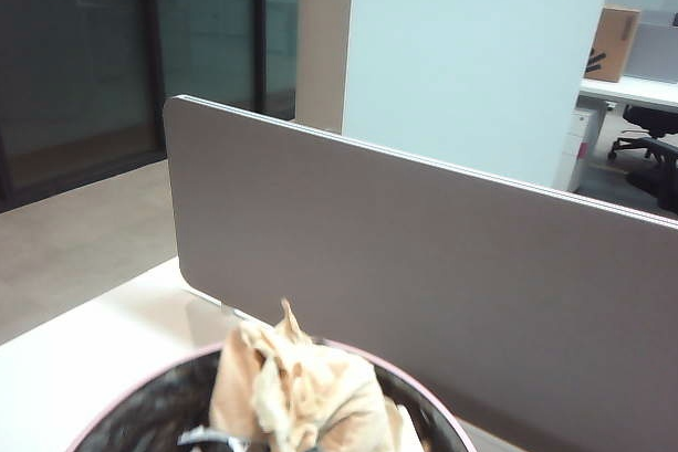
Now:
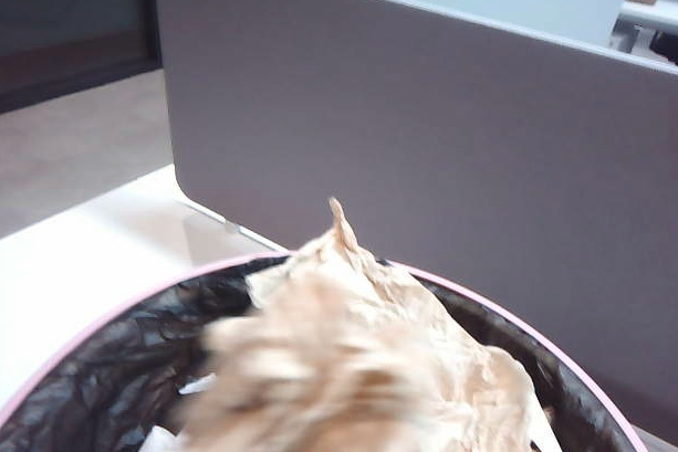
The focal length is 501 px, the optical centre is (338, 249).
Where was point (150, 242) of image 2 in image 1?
[158, 327]
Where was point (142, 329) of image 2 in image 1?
[152, 399]
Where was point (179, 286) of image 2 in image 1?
[178, 367]
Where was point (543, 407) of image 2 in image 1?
[421, 439]
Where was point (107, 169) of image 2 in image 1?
[118, 254]
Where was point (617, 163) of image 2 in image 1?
[512, 256]
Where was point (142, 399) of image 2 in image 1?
[151, 447]
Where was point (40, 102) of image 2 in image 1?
[56, 194]
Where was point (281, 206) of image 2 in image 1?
[267, 292]
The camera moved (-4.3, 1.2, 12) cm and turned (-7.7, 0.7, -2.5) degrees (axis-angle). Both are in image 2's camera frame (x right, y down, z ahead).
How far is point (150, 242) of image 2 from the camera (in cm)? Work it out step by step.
Match in image 1: (158, 327)
Lens distortion: small
Without the rotation = (158, 327) rotated by (7.7, -0.7, 2.5) degrees = (151, 251)
Disparity in y = 251 - 242 = 9 px, too small to triangulate
Depth by eye ≈ 68.9 cm
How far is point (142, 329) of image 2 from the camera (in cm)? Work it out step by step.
Match in image 1: (152, 399)
Lens distortion: small
Without the rotation = (152, 399) rotated by (7.7, -0.7, 2.5) degrees = (146, 321)
Disparity in y = 321 - 329 = -8 px, too small to triangulate
Depth by eye ≈ 22.6 cm
